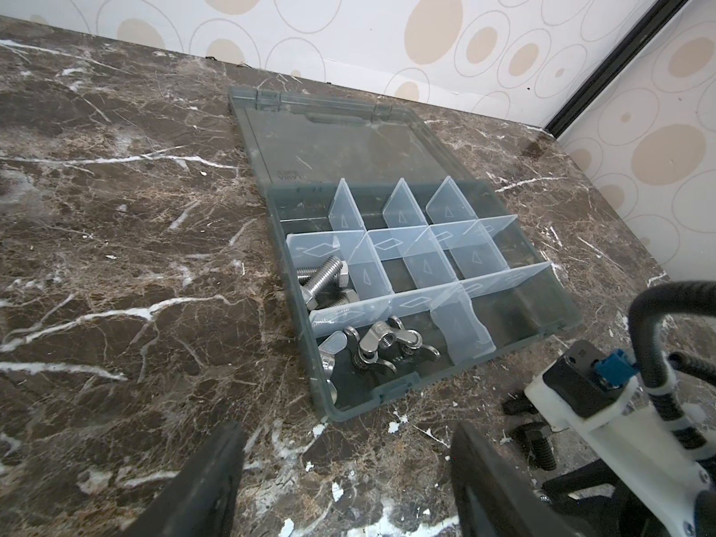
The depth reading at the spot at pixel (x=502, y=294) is 379 millimetres.
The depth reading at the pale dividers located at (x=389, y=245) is 312 millimetres.
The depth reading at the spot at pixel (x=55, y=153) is 267 millimetres.
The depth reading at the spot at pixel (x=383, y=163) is 438 millimetres.
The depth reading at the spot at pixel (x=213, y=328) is 240 millimetres.
